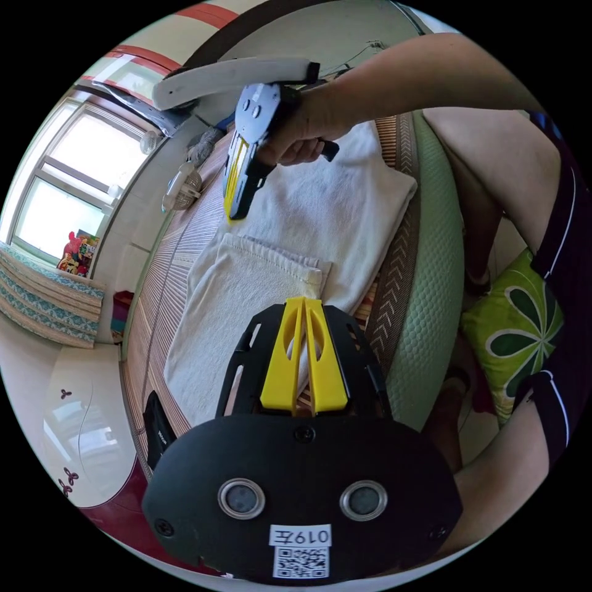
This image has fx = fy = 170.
The distance between the lens and the spot at pixel (343, 279) is 24.1 cm.
From the viewpoint of this photo, the spot at pixel (168, 261) is 80.1 cm away.
Seen from the camera, the spot at pixel (242, 311) lies further off than the spot at pixel (396, 413) by about 9.9 cm.
From the lens, the spot at pixel (151, 356) is about 67.6 cm away.
The range from the camera to the spot at pixel (197, 242) is 58.7 cm.
The range from the camera to the spot at pixel (409, 269) is 22.2 cm.
